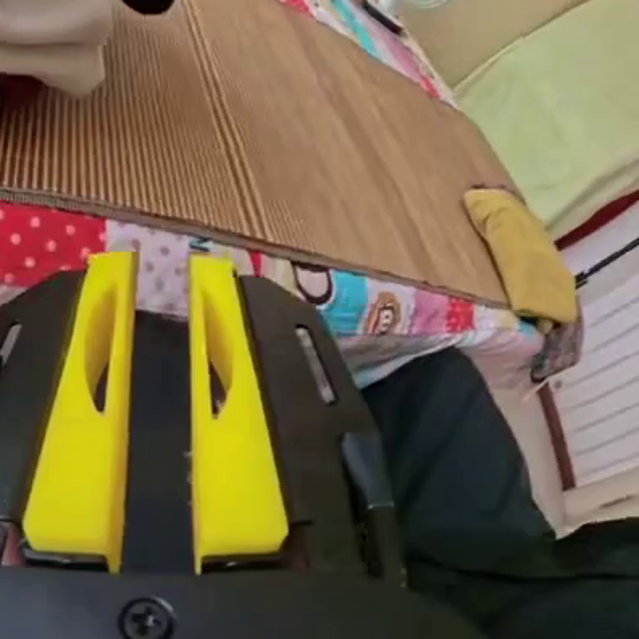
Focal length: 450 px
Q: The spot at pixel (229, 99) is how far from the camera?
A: Along the camera's viewing axis, the spot at pixel (229, 99) is 23.2 inches out.
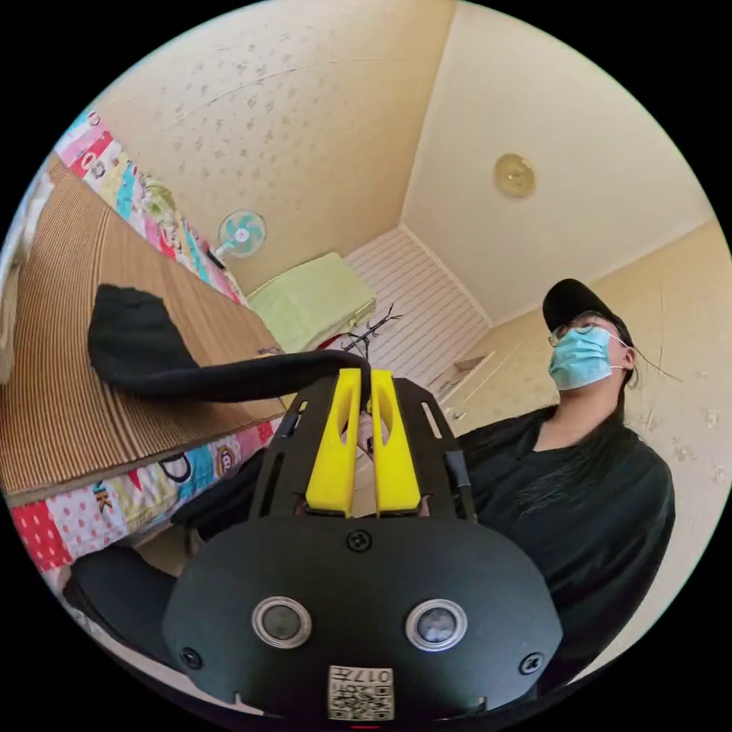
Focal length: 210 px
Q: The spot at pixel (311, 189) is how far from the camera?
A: Along the camera's viewing axis, the spot at pixel (311, 189) is 61.1 inches out.
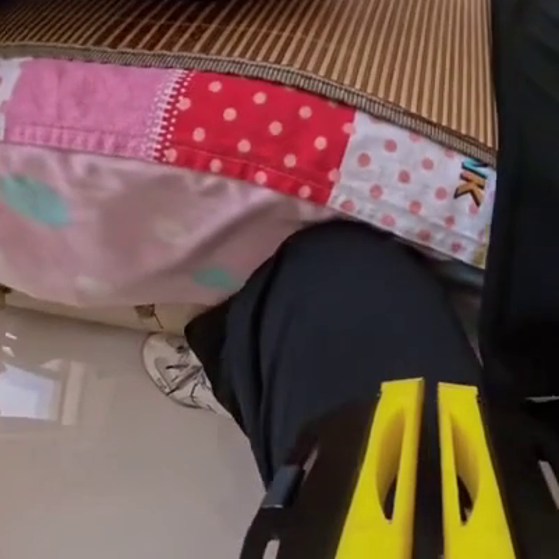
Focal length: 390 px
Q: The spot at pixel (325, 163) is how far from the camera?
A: Along the camera's viewing axis, the spot at pixel (325, 163) is 10.6 inches out.
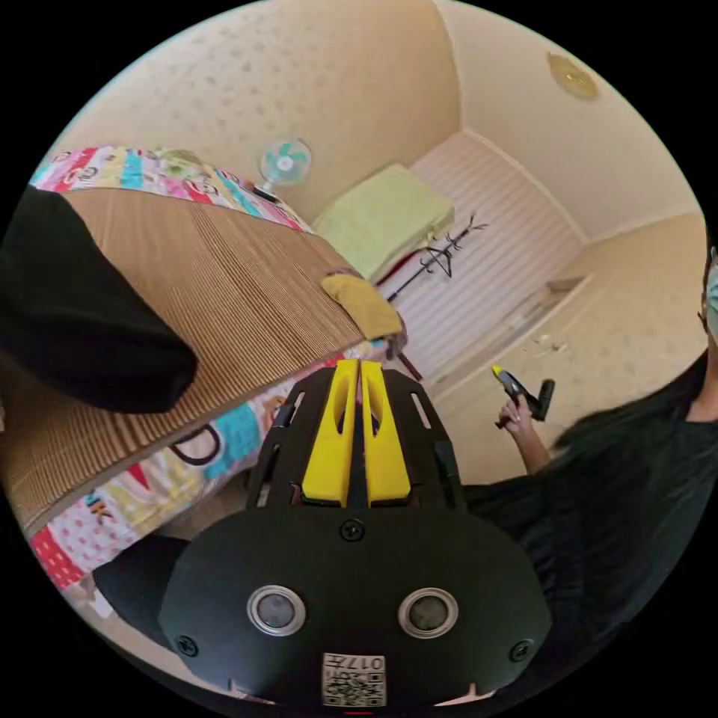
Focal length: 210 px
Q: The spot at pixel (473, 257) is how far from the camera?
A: Along the camera's viewing axis, the spot at pixel (473, 257) is 84.8 inches out.
